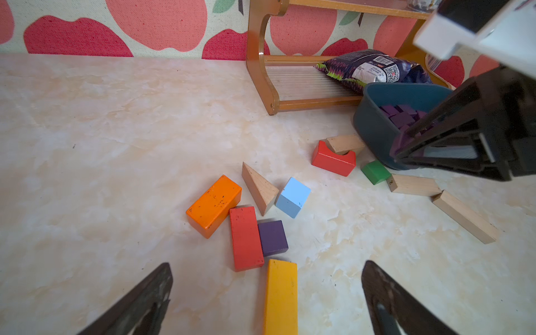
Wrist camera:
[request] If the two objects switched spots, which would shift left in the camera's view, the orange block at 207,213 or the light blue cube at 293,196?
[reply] The light blue cube
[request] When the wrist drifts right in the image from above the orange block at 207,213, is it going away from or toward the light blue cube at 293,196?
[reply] Toward
